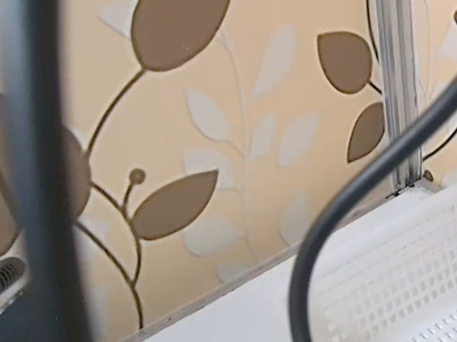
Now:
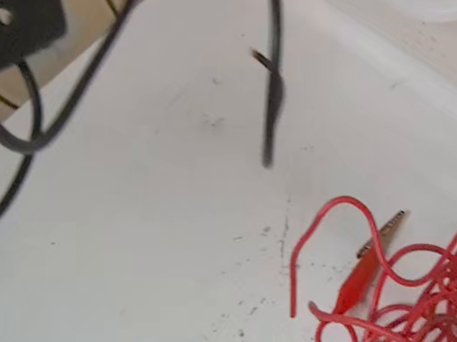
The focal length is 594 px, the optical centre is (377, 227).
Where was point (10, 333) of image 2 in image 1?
out of view
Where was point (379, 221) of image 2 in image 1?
out of view
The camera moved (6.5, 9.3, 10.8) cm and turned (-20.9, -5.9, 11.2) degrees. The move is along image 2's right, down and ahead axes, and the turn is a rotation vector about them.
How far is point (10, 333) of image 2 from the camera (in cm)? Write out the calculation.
In image 1: out of view, so can't triangulate
Depth by eye ≈ 38.4 cm
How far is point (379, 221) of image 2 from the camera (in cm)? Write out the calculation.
In image 1: out of view, so can't triangulate
Depth by eye ≈ 33.7 cm
